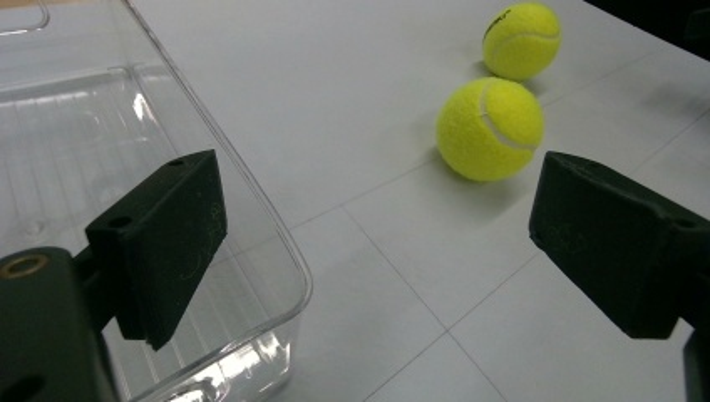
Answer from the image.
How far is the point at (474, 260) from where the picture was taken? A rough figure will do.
21 cm.
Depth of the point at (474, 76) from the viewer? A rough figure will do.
35 cm.
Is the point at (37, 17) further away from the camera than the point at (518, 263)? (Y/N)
Y.
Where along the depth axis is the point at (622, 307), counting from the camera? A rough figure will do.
7 cm.
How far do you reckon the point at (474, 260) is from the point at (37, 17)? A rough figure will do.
38 cm.
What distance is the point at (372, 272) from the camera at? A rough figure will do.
19 cm.
